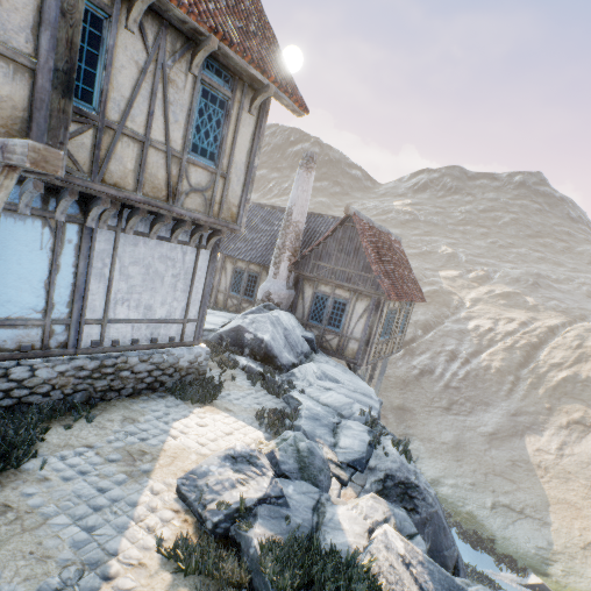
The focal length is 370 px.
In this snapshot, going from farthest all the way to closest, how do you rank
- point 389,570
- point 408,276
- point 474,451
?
point 474,451
point 408,276
point 389,570

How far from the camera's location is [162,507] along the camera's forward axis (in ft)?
16.0

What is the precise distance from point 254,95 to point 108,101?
126 inches

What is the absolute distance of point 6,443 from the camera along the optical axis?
519 centimetres

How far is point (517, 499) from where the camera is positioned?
2460 cm

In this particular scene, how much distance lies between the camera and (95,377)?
23.3ft

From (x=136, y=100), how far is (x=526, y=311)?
57.6m

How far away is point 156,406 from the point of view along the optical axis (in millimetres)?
7706

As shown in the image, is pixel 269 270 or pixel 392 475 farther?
pixel 269 270

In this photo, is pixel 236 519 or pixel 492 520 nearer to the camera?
pixel 236 519

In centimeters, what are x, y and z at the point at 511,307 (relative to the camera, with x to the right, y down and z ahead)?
(3046, 194, 5330)

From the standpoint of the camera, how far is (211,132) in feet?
24.8

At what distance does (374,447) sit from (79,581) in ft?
19.9

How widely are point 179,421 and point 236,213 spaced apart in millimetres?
4700

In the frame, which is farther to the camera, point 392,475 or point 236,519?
point 392,475

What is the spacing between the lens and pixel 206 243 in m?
8.83

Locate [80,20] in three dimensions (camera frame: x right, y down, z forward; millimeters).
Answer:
(-2403, -3048, 4383)

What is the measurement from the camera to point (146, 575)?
12.6ft

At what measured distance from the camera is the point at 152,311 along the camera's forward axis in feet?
26.5

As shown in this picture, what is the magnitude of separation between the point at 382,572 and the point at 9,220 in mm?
7152

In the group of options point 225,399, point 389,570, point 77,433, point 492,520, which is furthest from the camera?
point 492,520

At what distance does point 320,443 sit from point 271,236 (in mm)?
13398

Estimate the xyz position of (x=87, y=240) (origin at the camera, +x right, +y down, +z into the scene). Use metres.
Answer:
(-3.68, -0.95, 6.61)
